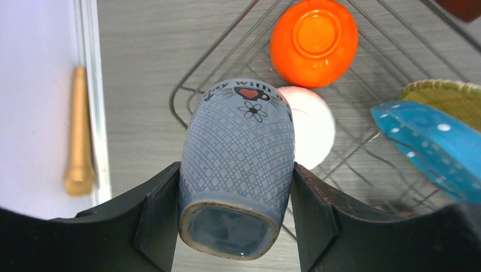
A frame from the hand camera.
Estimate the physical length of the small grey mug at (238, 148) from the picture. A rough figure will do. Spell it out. Ten centimetres
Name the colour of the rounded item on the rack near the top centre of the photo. Bright orange-red
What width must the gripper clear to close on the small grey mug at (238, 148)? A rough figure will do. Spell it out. Six centimetres
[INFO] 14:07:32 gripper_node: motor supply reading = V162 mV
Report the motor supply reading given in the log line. The motor supply reading is V162 mV.
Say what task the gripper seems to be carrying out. The gripper seems to be moving a mug to or from a wire rack.
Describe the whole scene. Dark gripper fingers hold a grey mug with a small heart and an atom-like design printed on it, above a metal wire rack. The rack holds a rounded orange item, a round white item, and blue and greenish items at the right. On the left, a wooden stick or handle lies by a white edge on a grey surface.
